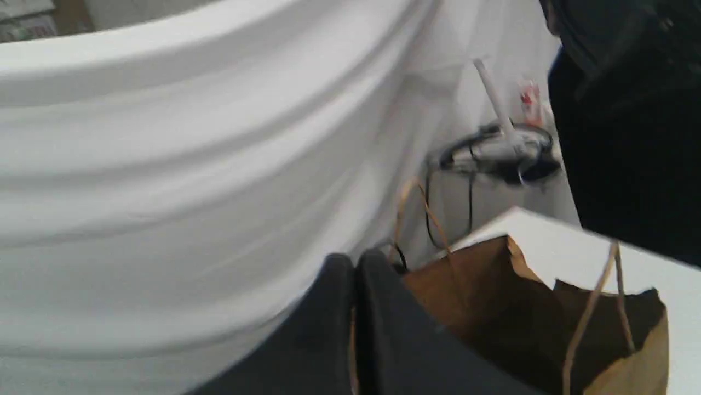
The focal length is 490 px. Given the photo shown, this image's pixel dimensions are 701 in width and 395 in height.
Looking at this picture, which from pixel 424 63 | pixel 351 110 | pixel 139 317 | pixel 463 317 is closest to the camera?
pixel 463 317

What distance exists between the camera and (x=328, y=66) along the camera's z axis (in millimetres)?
1091

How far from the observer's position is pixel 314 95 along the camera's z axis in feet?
3.564

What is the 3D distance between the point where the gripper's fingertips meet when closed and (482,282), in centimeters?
37.3

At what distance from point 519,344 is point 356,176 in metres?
0.892

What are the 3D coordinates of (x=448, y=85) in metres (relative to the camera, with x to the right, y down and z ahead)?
(0.331, -0.263, 1.573)

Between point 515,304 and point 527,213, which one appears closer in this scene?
point 515,304

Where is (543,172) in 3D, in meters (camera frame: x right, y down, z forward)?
(0.575, 0.011, 1.433)

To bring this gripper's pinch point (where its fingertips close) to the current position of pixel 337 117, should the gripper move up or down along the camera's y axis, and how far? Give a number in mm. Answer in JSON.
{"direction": "up", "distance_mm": 152}

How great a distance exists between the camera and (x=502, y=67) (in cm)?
166.9

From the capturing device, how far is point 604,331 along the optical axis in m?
0.386

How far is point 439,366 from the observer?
6.8cm

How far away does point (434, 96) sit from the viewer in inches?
61.05

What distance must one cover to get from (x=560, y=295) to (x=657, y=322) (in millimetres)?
77

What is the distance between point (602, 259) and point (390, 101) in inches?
27.87

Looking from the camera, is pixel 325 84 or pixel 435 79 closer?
pixel 325 84

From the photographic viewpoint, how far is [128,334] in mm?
954

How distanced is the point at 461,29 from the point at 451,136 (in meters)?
0.349

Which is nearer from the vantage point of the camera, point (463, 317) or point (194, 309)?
point (463, 317)

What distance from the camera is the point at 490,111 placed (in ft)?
5.706

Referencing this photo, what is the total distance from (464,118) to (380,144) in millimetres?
413

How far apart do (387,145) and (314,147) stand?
1.163 ft

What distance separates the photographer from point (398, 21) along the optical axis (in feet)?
3.912

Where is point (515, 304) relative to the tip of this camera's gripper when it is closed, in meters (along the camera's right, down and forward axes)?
(0.161, 0.100, 0.350)

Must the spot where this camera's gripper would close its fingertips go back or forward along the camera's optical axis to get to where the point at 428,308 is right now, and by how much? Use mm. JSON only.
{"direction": "forward", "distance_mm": 326}

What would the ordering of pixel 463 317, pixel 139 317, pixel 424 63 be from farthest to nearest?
1. pixel 424 63
2. pixel 139 317
3. pixel 463 317

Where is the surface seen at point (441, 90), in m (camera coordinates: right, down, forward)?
(0.307, -0.246, 1.561)
